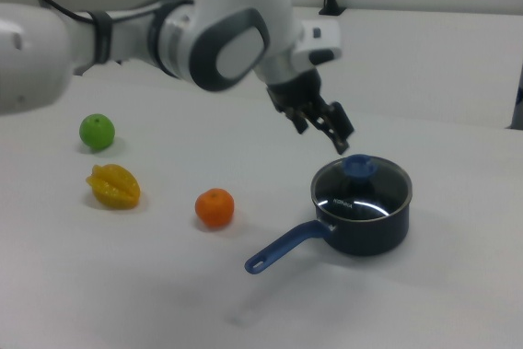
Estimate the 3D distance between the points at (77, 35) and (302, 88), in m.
0.303
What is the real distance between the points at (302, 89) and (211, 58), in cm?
17.6
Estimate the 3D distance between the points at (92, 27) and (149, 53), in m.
0.085
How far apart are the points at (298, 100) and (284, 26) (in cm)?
12.0
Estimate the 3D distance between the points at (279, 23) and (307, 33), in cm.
5.5
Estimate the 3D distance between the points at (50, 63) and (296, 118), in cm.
45.7
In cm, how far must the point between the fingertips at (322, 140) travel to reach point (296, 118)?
5.5
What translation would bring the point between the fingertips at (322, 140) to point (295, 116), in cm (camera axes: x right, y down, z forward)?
-4.3, -3.8, 0.9
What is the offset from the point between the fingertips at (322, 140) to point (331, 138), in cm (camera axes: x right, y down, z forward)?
0.4, -0.4, -6.9
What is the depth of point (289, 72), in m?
0.739
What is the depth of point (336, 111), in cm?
77.8
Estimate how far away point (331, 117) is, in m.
0.775
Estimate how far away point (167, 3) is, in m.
0.715
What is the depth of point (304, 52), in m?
0.723
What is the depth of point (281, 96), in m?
0.780
